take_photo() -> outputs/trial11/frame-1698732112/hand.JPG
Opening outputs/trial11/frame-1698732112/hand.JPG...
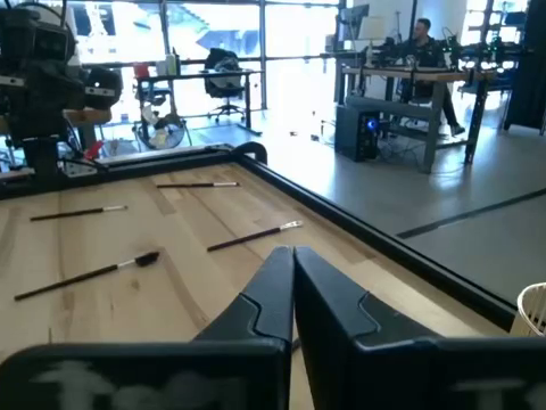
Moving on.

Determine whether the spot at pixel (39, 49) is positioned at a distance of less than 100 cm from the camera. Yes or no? Yes
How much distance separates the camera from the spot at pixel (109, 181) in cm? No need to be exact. 70
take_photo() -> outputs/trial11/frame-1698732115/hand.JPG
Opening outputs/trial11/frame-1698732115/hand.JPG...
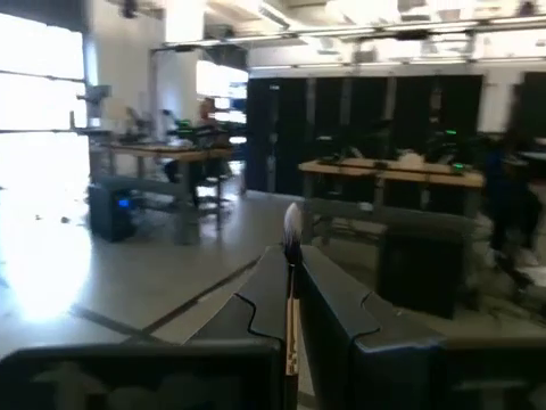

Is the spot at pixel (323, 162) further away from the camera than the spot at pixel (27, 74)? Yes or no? No
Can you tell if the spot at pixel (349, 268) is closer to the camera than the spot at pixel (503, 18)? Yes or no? Yes
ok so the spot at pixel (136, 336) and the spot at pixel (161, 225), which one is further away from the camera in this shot spot at pixel (161, 225)
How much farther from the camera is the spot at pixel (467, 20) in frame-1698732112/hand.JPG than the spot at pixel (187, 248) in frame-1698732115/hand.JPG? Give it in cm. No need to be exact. 83
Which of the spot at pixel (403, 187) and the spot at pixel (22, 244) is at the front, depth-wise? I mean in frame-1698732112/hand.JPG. spot at pixel (22, 244)
